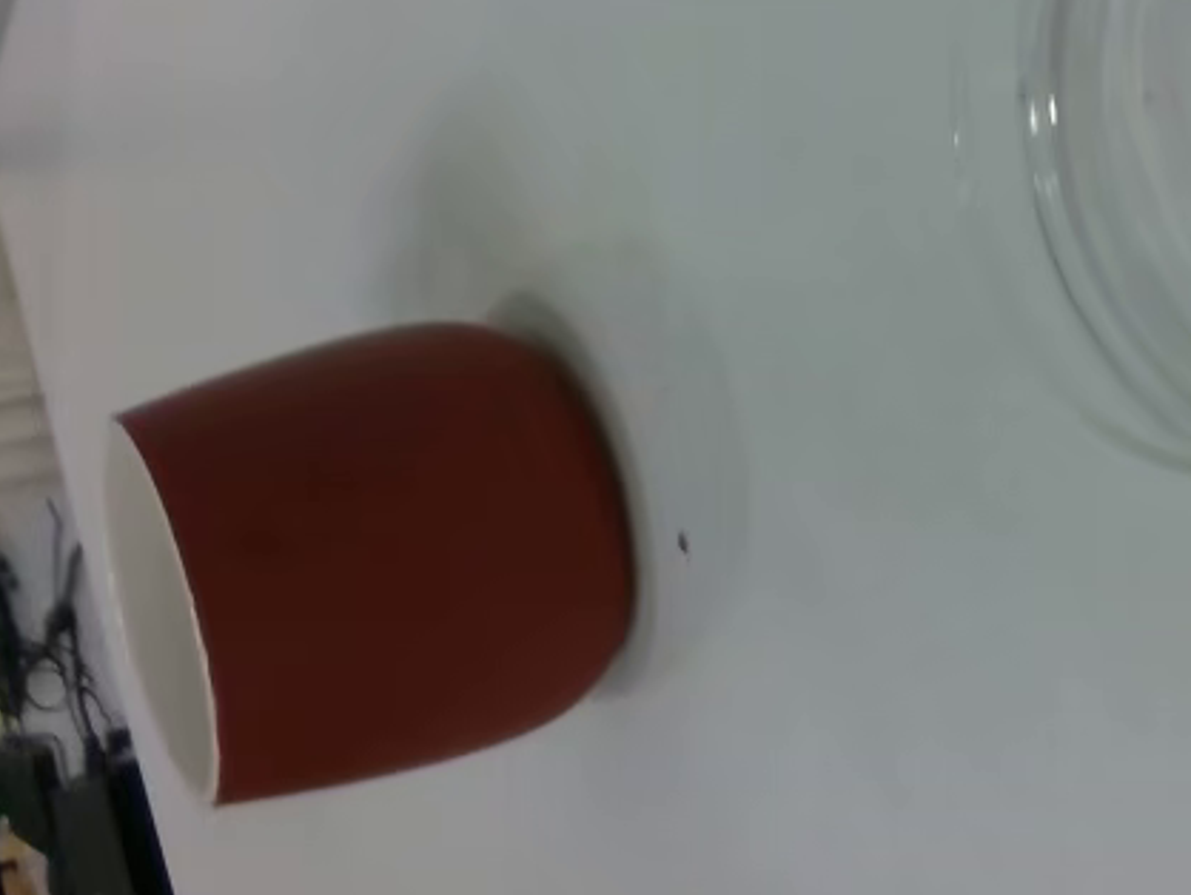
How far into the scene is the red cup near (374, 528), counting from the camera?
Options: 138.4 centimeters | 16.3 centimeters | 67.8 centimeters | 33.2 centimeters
33.2 centimeters
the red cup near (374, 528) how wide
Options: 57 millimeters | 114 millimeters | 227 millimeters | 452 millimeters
114 millimeters
